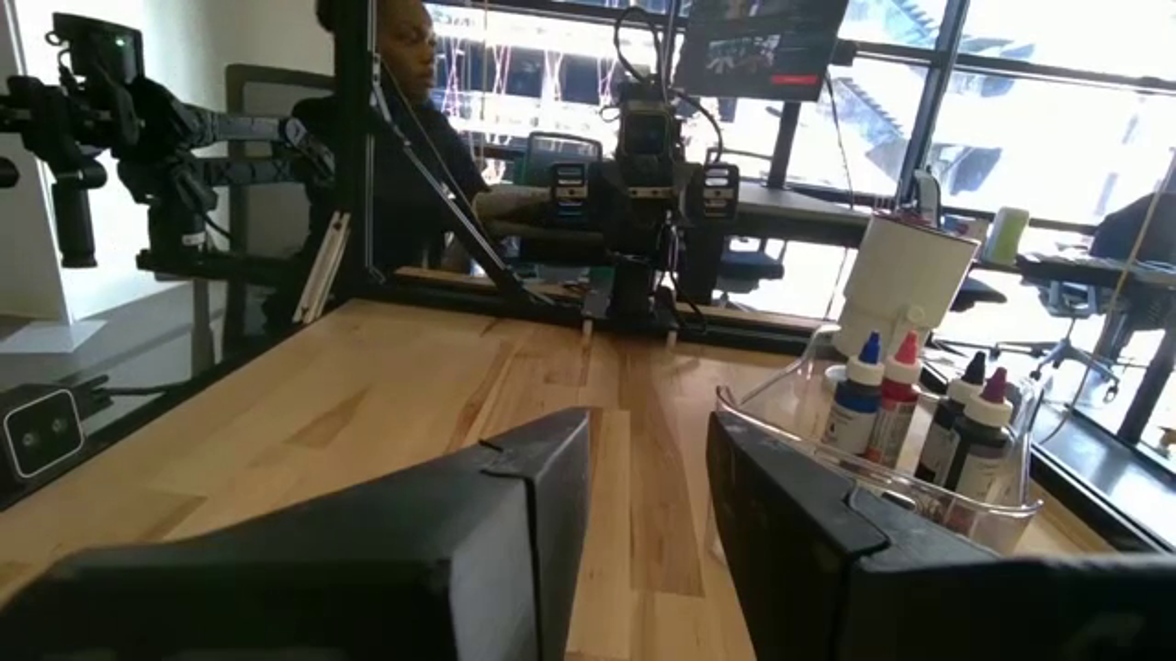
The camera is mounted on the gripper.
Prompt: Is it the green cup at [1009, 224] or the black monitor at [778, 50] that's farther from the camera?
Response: The green cup is farther.

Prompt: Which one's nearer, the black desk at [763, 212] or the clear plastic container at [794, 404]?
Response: It's the clear plastic container.

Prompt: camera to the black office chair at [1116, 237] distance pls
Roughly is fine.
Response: Its depth is about 243 cm.

